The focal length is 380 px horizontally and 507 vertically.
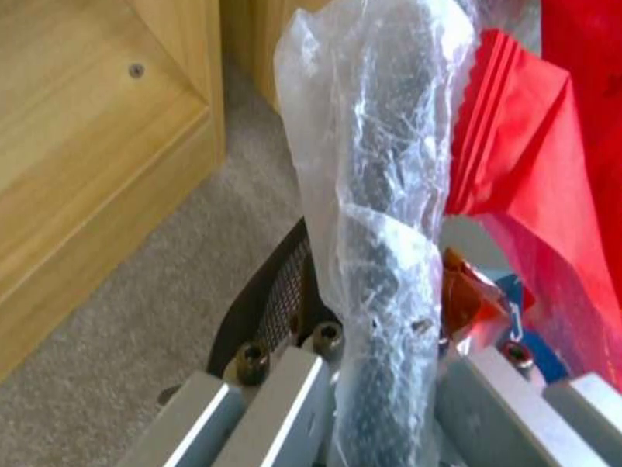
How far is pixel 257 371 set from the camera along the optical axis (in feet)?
0.327

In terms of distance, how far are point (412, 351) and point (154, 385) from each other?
361mm

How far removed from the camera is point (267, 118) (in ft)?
1.663

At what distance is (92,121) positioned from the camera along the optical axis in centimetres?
36.1

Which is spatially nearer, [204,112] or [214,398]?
[214,398]

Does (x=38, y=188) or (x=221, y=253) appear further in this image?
(x=221, y=253)

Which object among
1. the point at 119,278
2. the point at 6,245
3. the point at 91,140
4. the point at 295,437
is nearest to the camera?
the point at 295,437

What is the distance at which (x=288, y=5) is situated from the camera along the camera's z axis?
15.14 inches

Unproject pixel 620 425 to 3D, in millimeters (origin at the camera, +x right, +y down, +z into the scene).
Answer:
(61, 28, 71)

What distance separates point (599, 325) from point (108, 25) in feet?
1.476

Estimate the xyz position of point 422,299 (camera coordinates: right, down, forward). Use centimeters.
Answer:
(2.8, 1.3, 9.4)

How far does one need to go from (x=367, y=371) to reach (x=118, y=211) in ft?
1.103

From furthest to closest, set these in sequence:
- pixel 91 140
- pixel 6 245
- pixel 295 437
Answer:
pixel 91 140, pixel 6 245, pixel 295 437

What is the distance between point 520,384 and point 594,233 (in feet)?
0.219

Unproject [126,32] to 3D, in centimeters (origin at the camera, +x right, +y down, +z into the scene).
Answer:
(-19.1, -15.6, 39.7)

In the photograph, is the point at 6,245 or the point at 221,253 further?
the point at 221,253

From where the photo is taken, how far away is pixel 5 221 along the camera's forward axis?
1.052ft

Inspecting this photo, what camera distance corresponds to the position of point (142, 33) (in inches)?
15.71

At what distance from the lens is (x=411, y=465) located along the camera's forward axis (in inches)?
3.44

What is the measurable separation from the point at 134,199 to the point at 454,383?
0.352m

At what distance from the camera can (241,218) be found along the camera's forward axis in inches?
18.06

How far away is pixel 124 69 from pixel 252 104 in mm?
166

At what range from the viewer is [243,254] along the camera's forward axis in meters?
0.446
